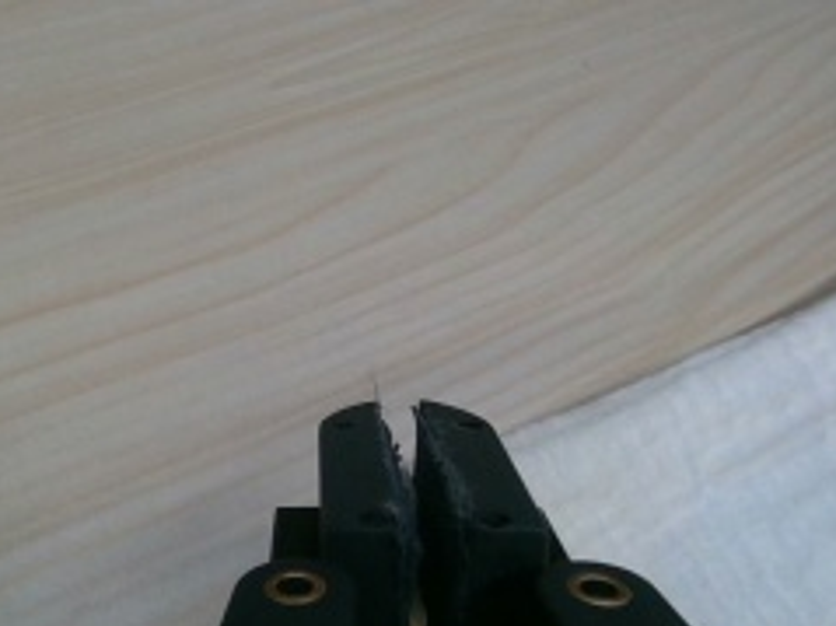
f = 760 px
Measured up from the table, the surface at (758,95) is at 0 inches.
